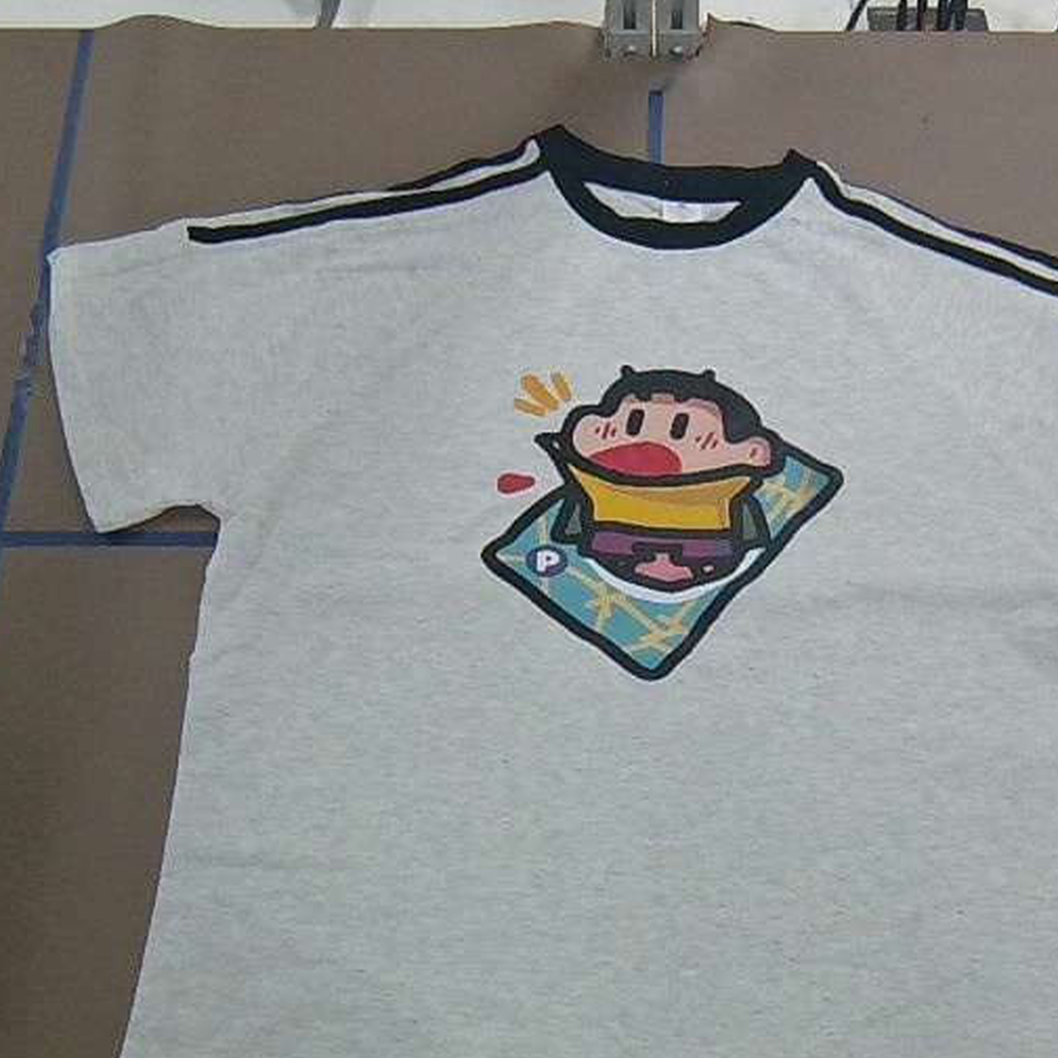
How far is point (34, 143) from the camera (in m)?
0.998
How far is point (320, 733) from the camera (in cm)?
85.2
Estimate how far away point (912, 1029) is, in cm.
79.4
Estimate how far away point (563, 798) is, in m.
0.838
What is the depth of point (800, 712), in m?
0.858
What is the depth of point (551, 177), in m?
0.984
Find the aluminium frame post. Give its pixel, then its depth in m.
(653, 9), 0.993 m
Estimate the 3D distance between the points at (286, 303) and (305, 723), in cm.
28.5
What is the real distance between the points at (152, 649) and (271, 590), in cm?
7.7
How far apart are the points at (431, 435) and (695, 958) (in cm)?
37.3
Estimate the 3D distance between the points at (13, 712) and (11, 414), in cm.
20.6
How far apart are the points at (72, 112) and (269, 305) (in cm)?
21.9
